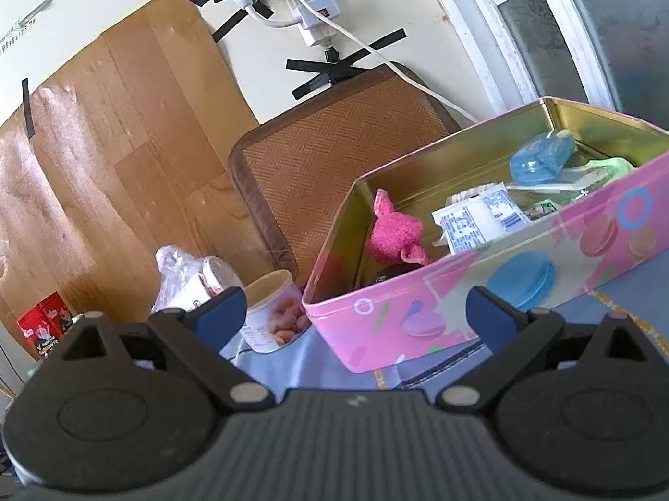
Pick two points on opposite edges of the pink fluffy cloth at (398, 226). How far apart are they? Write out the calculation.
Physical size ≈ 5.2 cm
Edge pixels: (372, 228), (423, 226)
Size in pixels = sqrt((423 - 372)^2 + (228 - 226)^2) = 51 px
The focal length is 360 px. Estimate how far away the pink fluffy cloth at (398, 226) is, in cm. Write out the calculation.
Distance = focal length * physical size / size in pixels = 360 * 5.2 / 51 = 36.7 cm
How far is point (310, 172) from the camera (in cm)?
56.2
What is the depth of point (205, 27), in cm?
52.2
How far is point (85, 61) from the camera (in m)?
0.477
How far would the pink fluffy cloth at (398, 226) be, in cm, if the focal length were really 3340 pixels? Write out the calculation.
Distance = focal length * physical size / size in pixels = 3340 * 5.2 / 51 = 340.5 cm
